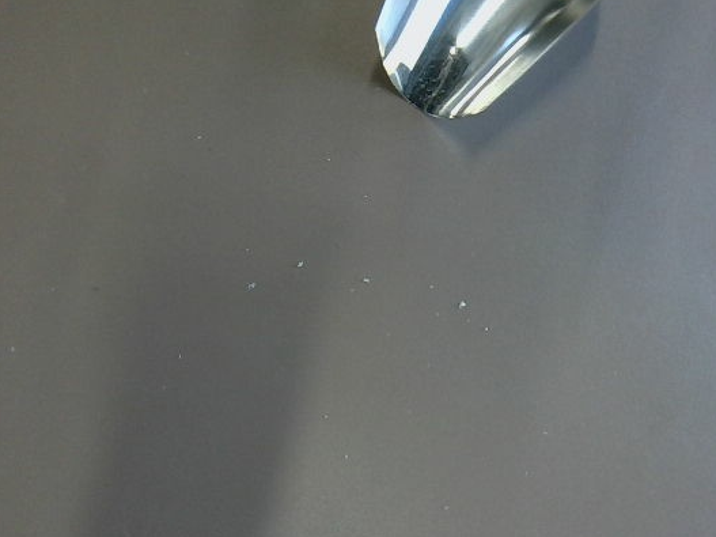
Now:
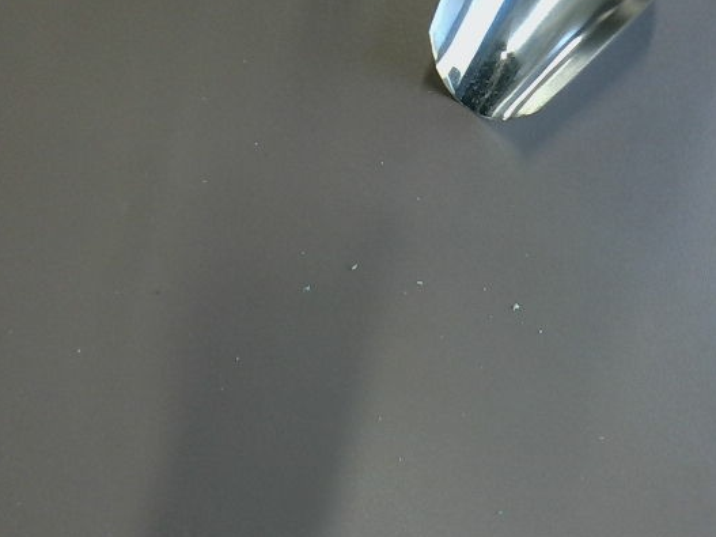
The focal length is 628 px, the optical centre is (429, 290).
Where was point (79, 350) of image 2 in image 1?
[12, 348]
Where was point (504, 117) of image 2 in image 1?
[451, 116]
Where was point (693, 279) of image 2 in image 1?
[634, 277]
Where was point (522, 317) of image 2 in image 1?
[468, 315]
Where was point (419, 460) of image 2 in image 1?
[365, 457]
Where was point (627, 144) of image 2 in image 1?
[571, 145]
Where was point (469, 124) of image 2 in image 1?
[416, 122]
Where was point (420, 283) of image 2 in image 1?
[367, 281]
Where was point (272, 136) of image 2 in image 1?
[215, 130]
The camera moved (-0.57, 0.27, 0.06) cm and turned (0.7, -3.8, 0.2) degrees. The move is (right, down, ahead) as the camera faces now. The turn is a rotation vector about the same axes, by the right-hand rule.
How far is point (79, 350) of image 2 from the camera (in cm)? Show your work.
In image 1: (12, 348)
Lens distortion: small
Corrected for the turn = (12, 348) rotated by (-0.7, 3.8, -0.2) degrees = (69, 355)
Disparity in x = 69 - 79 = -10 px
Pixels from centre = 69 - 429 = -360 px
Depth = (focal length × move right - pixels from centre × move ahead) / disparity = (628 × (-0.57) - (-360) × 0.06) / (-10) = (-357.96 - (-21.6)) / (-10) = -336.36 / (-10) = 33.6 cm
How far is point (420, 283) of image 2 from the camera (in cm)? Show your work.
In image 1: (367, 281)
Lens distortion: small
Corrected for the turn = (367, 281) rotated by (-0.7, 3.8, -0.2) degrees = (409, 289)
Disparity in x = 409 - 420 = -11 px
Pixels from centre = 409 - 429 = -20 px
Depth = (focal length × move right - pixels from centre × move ahead) / disparity = (628 × (-0.57) - (-20) × 0.06) / (-11) = (-357.96 - (-1.2)) / (-11) = -356.76 / (-11) = 32.4 cm
